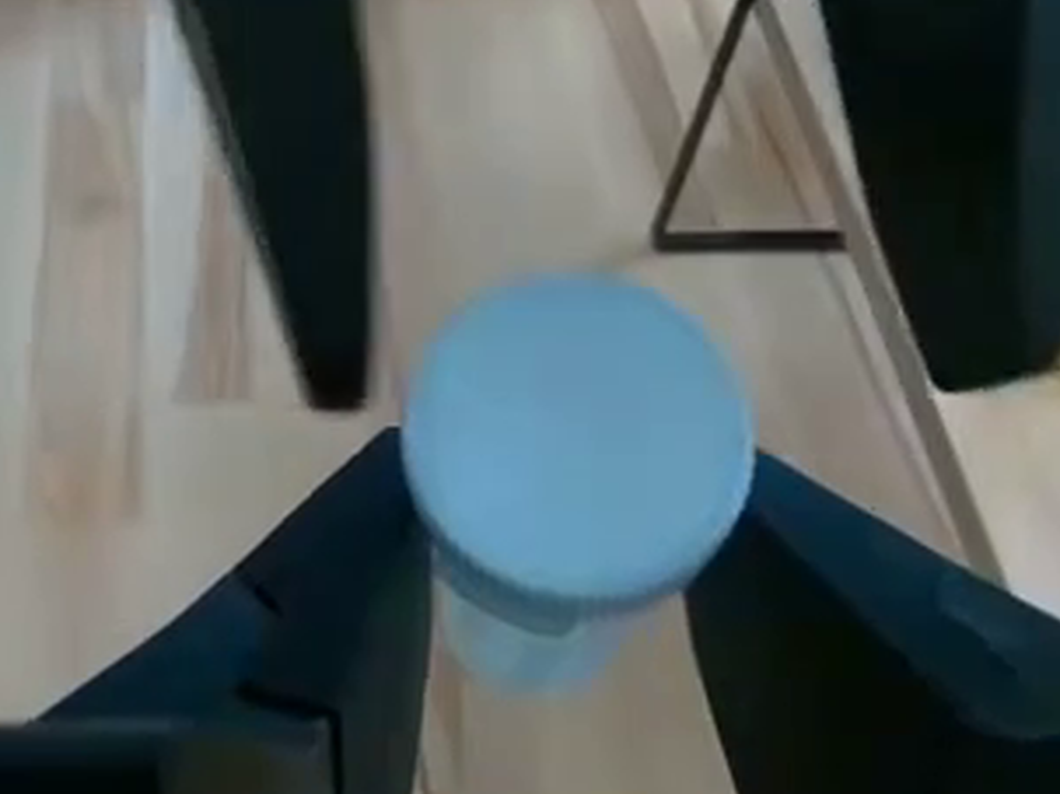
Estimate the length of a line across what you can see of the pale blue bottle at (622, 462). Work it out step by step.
True span ≈ 2.5 cm
Endpoints: (422, 515), (751, 429)
Span in pixels = sqrt((751 - 422)^2 + (515 - 429)^2) = 340 px
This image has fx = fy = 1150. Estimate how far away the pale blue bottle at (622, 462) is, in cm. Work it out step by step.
Depth = focal length * true span / span in pixels = 1150 * 2.5 / 340 = 8.5 cm
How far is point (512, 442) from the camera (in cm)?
8.4
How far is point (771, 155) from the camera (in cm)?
57.2
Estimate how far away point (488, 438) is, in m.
0.084
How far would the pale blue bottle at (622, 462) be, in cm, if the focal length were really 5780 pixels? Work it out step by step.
Depth = focal length * true span / span in pixels = 5780 * 2.5 / 340 = 42.5 cm
